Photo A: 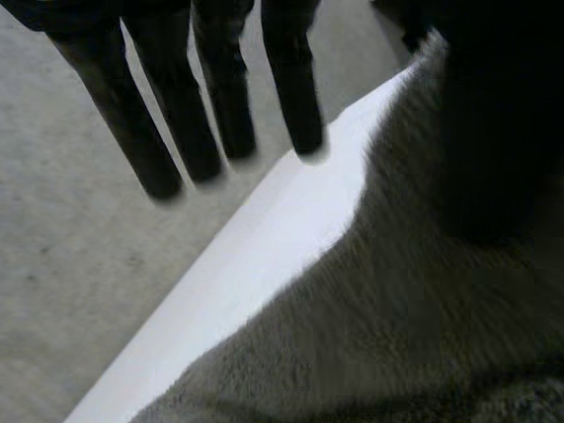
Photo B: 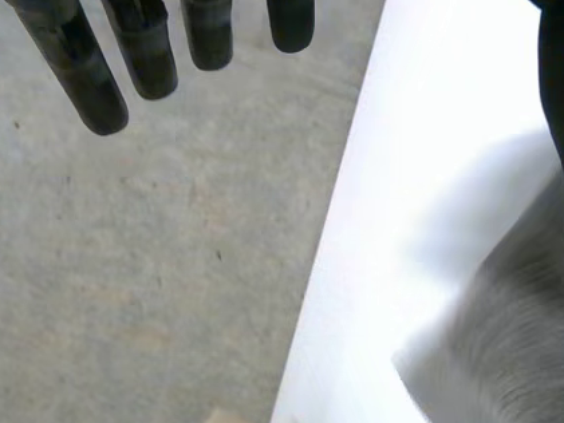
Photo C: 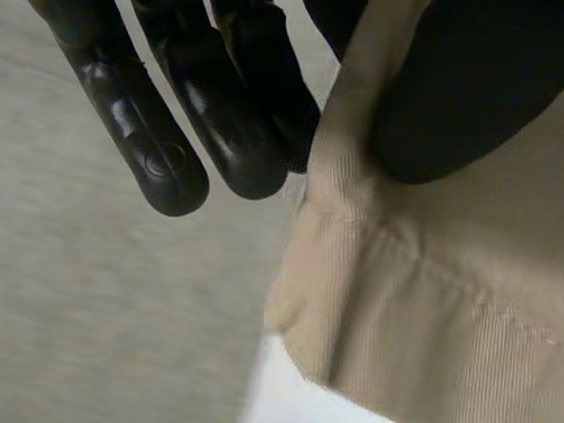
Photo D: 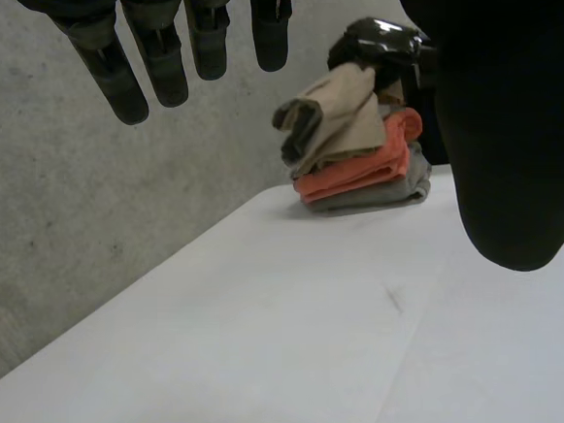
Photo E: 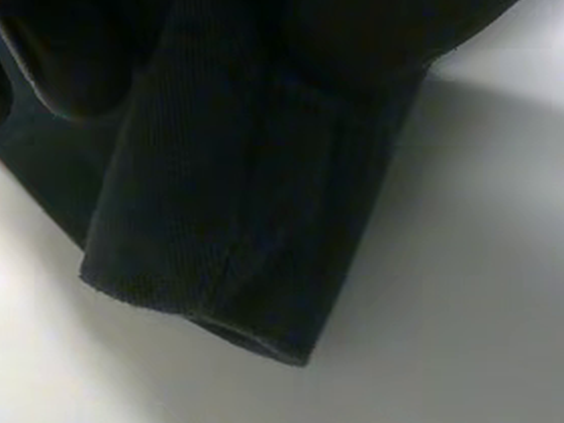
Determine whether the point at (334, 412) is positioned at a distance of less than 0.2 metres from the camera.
yes
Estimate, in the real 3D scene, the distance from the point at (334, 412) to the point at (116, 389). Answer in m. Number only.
0.040
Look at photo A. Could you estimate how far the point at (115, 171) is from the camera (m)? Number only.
0.614
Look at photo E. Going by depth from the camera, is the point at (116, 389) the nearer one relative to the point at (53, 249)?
yes
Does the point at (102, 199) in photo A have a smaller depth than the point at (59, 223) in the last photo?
no
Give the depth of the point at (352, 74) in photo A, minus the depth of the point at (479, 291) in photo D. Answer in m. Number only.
0.877
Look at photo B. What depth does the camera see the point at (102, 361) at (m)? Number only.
0.531
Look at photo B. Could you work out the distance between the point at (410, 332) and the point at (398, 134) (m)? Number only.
0.171
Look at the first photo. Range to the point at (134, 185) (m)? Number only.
0.629
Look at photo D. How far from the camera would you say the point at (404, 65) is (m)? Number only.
0.583
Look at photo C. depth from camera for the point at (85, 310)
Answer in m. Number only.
0.606
